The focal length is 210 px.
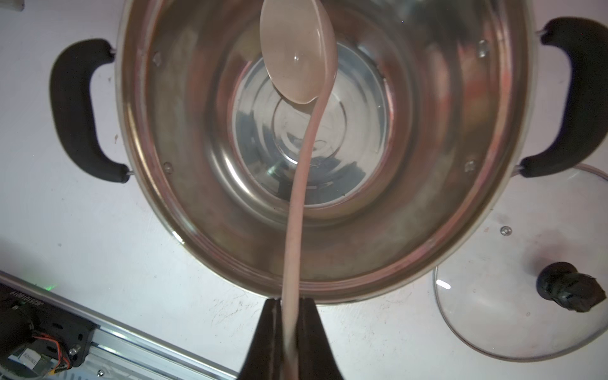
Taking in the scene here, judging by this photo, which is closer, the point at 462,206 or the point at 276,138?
the point at 462,206

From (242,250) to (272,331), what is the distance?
0.11 metres

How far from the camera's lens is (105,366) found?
0.32 metres

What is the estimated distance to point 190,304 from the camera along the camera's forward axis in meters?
0.30

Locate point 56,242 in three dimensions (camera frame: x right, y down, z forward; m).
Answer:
(-0.327, 0.067, 0.290)

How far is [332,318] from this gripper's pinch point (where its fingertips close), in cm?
23.6

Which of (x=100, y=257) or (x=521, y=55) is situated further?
(x=100, y=257)

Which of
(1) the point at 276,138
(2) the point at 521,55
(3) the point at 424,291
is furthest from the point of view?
(3) the point at 424,291

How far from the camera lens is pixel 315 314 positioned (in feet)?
0.27

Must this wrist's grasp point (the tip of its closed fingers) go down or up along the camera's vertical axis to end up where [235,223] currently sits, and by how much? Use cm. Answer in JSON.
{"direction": "up", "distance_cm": 2.1}

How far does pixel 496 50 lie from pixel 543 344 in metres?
0.38

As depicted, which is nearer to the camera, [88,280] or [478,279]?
[478,279]

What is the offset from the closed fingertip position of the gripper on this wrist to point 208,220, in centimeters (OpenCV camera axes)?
(-7.5, -2.6, 8.6)

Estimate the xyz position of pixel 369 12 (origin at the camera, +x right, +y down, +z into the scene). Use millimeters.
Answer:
(66, -147, 189)

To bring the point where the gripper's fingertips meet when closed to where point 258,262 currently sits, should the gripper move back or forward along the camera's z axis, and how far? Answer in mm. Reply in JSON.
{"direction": "forward", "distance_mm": 78}

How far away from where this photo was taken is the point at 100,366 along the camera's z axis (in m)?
0.32

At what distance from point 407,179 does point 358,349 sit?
0.794 ft

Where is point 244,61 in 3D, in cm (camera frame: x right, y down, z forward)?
(-5.6, -13.1, 23.3)

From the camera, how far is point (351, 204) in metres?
0.25

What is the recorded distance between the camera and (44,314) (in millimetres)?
299

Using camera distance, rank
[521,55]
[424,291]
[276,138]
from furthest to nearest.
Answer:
[424,291] > [276,138] > [521,55]

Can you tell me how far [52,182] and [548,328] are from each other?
67.9 cm

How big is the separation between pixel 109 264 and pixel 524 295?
557 mm

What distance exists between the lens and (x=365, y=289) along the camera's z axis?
0.510 feet

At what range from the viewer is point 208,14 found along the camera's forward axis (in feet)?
0.59

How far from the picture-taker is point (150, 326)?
0.31 metres

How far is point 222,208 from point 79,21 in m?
0.27
